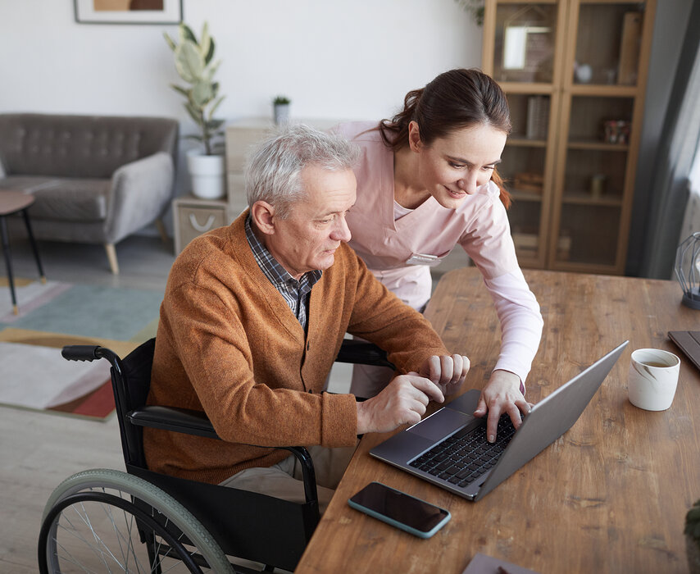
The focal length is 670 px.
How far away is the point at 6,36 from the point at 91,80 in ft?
2.35

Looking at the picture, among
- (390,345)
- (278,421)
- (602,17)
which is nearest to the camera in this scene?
(278,421)

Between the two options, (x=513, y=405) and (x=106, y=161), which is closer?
(x=513, y=405)

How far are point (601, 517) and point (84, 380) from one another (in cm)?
241

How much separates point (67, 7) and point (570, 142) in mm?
3536

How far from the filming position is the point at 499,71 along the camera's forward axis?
3.88 metres

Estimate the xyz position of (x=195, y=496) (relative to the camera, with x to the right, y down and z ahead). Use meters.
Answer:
(-0.29, 0.39, 1.25)

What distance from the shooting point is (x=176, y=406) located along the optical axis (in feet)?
4.30

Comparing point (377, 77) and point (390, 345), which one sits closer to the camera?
point (390, 345)

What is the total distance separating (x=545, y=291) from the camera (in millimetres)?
1832

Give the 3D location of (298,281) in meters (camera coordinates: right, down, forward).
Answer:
(-0.10, -0.01, 1.37)

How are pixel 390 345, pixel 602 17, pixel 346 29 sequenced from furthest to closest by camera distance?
pixel 346 29, pixel 602 17, pixel 390 345

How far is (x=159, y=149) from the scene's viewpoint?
454 centimetres

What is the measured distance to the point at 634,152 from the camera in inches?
149

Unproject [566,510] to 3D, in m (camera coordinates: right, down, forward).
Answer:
(0.30, 0.31, 0.94)

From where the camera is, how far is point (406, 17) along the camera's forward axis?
13.8 feet

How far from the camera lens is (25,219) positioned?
3729 millimetres

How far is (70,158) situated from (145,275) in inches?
46.5

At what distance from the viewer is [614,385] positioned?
131 cm

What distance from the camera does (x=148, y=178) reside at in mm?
4211

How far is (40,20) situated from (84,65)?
0.43 metres

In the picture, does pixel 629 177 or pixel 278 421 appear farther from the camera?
pixel 629 177

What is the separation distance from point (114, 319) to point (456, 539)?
2.90 metres
